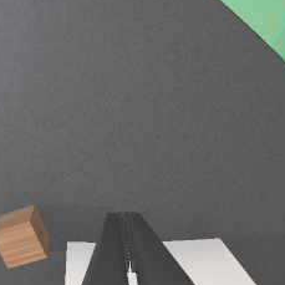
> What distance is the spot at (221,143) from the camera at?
Around 9 inches
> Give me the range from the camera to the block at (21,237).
Around 7 inches
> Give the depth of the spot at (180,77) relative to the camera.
Around 8 inches
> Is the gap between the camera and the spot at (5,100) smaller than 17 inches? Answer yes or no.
Yes
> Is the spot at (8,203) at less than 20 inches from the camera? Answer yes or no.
Yes
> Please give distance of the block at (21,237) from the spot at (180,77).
Around 5 inches
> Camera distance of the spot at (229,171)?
Around 9 inches
